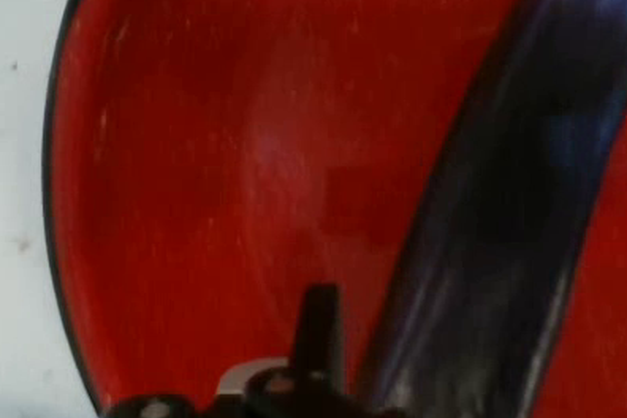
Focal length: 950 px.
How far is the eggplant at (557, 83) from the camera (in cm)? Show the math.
Actual size ≈ 3.2 cm
Edges: (489, 57), (624, 110)
Size in pixels = √((624 − 489)² + (110 − 57)²) = 145 px
Distance = focal length × actual size ÷ size in pixels = 950 × 3.2 ÷ 145 = 21.0 cm
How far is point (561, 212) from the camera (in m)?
0.21
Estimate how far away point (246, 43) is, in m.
0.24
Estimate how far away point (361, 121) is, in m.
0.24
